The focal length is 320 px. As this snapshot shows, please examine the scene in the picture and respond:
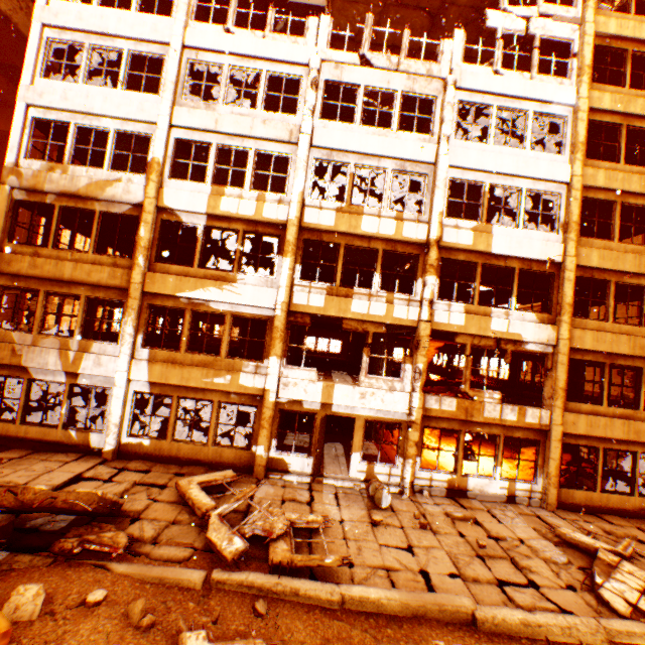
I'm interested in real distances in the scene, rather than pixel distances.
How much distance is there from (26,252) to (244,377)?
341 inches

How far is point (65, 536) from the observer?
619cm

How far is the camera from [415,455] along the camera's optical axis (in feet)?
35.9

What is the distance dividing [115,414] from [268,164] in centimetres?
1126

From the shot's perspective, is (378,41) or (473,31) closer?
(473,31)

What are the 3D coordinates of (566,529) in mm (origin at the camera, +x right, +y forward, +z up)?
(6921, 9133, -5865)

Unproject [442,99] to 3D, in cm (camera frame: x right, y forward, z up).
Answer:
(444, 1188, 823)

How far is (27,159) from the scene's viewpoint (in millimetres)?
11352

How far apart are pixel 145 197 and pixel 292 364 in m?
10.6

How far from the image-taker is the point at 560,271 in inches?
461

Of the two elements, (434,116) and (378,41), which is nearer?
(434,116)

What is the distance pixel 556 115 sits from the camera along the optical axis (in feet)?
39.9

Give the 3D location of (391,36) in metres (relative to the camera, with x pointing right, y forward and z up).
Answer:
(3.57, 16.67, 14.77)

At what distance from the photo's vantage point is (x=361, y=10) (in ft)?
50.1

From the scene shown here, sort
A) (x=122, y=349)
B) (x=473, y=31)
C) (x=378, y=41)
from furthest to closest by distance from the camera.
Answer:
(x=378, y=41)
(x=473, y=31)
(x=122, y=349)

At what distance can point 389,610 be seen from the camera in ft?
19.2

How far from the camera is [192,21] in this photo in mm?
11797

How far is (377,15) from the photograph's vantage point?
611 inches

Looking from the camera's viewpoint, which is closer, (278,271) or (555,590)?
(555,590)

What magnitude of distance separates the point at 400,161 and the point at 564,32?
8.29 metres

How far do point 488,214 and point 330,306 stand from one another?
1021 centimetres

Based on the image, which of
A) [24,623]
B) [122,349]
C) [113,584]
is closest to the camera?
[24,623]

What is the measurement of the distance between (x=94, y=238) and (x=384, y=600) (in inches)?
521
